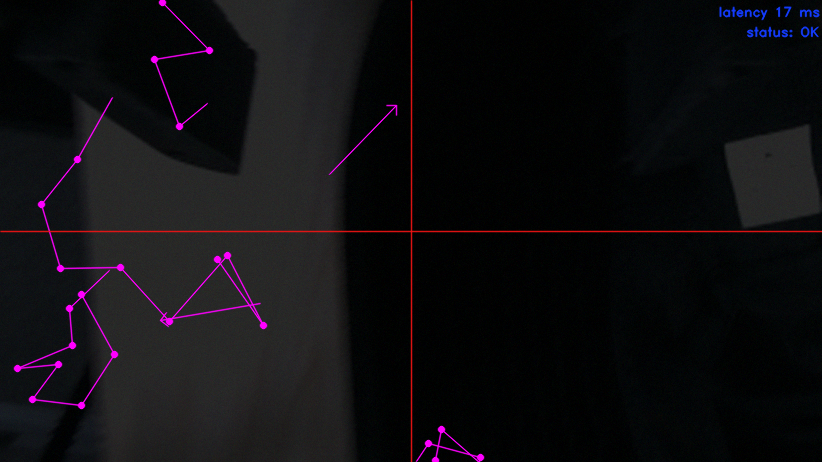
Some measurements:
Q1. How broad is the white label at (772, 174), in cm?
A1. 2 cm.

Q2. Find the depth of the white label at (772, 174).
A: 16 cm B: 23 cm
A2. A

